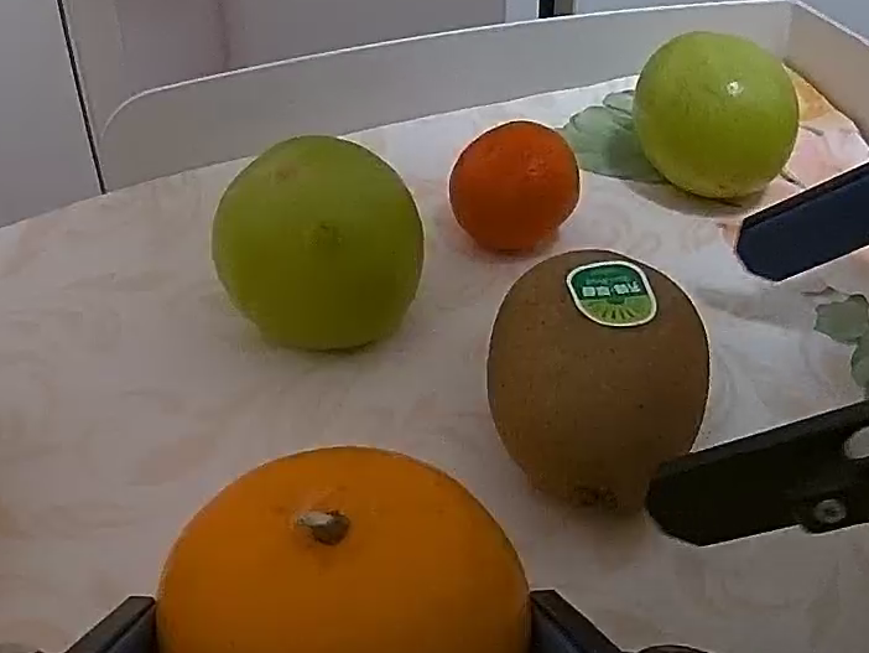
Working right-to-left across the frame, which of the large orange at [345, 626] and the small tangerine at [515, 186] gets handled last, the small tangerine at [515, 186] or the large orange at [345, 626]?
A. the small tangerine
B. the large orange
B. the large orange
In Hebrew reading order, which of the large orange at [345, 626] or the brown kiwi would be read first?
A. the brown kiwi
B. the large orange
A. the brown kiwi
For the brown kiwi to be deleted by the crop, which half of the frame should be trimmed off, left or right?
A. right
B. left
A. right
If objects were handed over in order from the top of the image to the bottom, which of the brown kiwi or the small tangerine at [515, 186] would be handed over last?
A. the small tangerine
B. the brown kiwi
B. the brown kiwi
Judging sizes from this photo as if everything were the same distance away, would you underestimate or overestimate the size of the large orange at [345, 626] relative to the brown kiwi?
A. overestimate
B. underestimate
A. overestimate
